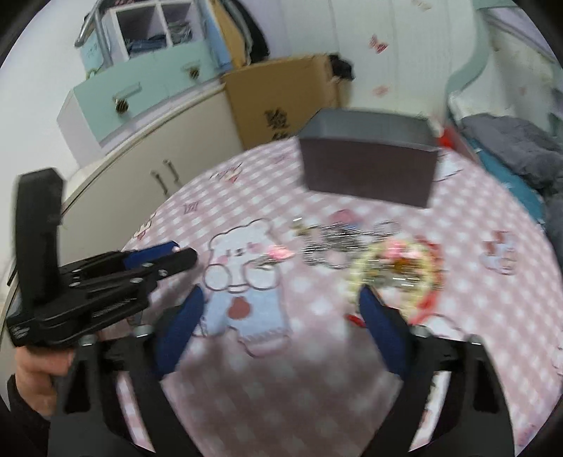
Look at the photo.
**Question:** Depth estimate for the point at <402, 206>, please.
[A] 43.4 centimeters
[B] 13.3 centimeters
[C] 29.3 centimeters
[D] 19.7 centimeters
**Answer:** [D]

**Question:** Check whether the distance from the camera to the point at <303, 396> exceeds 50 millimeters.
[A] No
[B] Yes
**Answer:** [B]

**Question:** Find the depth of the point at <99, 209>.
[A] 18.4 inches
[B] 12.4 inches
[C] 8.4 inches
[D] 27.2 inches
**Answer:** [A]

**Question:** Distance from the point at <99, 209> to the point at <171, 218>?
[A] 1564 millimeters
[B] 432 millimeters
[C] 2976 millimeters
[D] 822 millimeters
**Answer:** [B]

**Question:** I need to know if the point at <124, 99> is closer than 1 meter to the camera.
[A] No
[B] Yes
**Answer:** [B]

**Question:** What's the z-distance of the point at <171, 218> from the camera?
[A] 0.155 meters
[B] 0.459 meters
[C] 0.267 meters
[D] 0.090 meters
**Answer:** [C]

